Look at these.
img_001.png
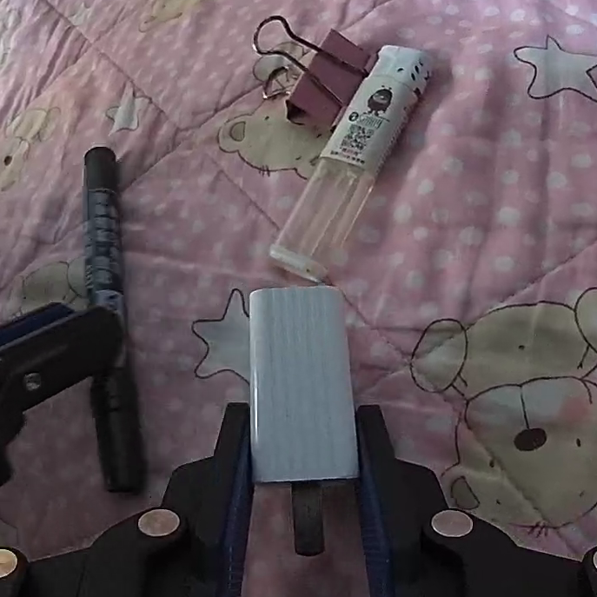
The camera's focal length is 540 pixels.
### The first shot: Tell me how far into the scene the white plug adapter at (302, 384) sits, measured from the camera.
10.7 centimetres

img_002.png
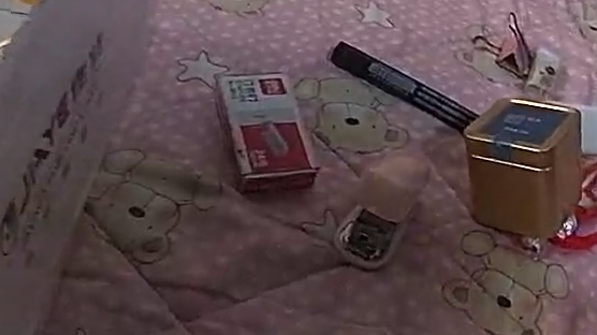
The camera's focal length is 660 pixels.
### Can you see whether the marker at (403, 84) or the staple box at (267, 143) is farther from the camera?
the marker

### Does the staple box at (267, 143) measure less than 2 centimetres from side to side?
nope

